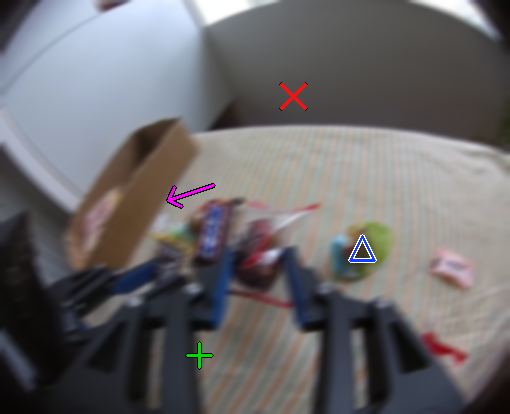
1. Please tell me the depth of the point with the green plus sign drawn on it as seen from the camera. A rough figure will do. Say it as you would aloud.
Twelve centimetres.
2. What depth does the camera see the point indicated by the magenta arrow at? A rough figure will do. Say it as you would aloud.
Twenty-five centimetres.
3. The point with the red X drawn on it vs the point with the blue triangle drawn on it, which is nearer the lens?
The point with the blue triangle drawn on it.
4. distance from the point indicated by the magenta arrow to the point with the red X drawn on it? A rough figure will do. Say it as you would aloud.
Fifty-seven centimetres.
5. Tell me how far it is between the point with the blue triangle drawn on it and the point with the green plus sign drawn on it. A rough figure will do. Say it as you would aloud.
Sixteen centimetres.
